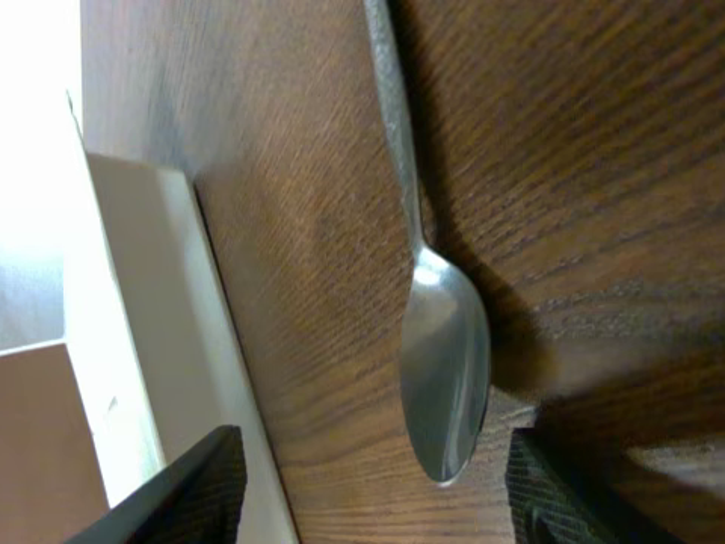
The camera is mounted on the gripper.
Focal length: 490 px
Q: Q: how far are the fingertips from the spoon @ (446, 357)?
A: roughly 2.3 centimeters
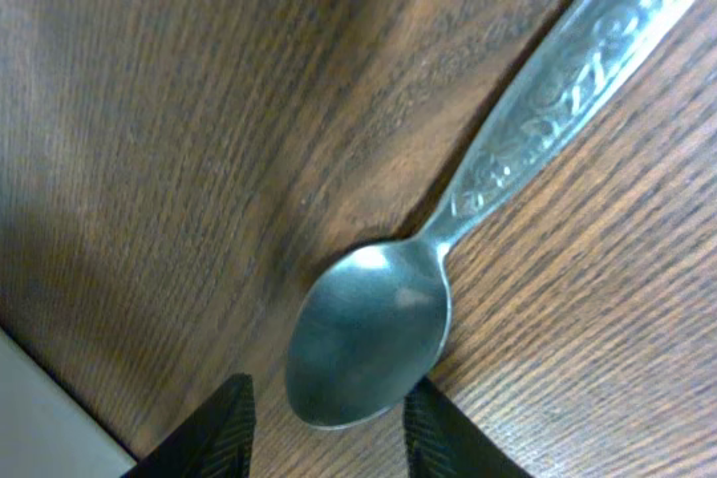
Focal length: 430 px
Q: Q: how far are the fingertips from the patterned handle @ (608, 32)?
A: roughly 8.2 centimeters
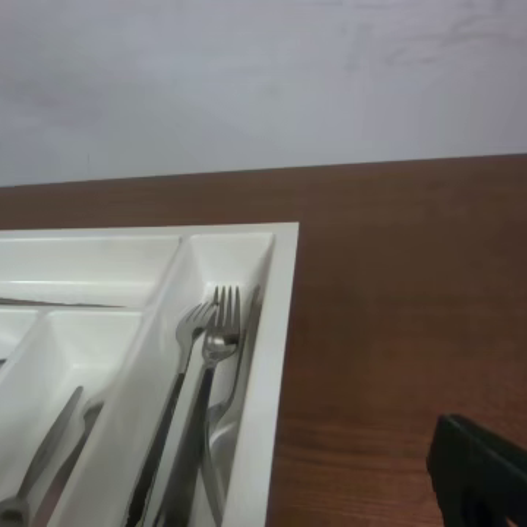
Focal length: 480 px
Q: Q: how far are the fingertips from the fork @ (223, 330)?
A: roughly 25.9 centimeters
